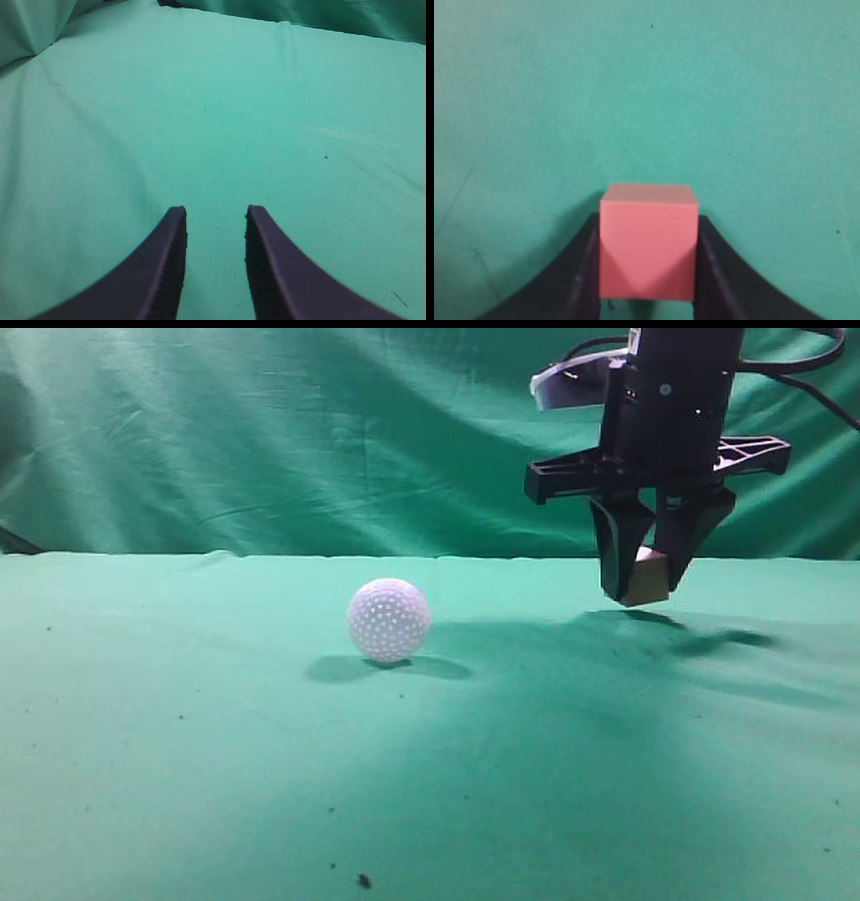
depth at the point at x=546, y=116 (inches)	5.3
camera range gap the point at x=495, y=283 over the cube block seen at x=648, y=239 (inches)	1.3
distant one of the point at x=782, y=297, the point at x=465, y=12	point at x=465, y=12
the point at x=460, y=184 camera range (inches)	5.3
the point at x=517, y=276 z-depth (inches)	5.3
